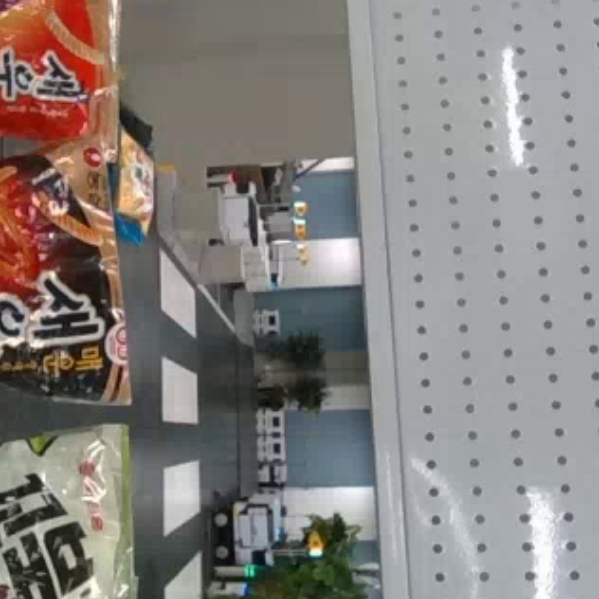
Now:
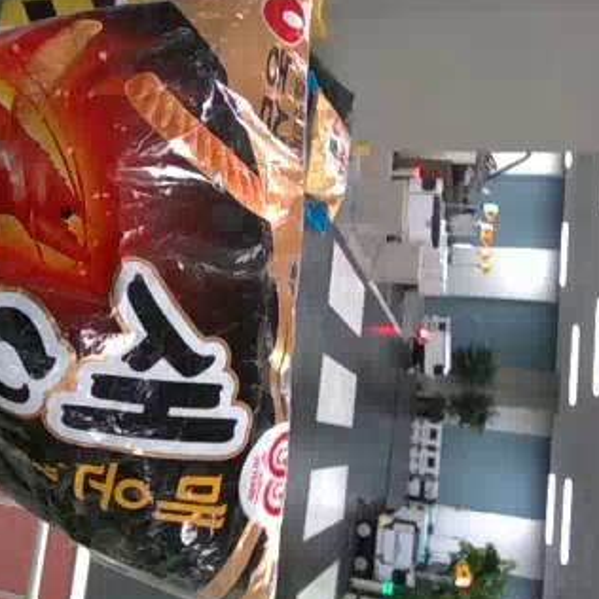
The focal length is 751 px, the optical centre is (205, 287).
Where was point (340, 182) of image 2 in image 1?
[147, 202]
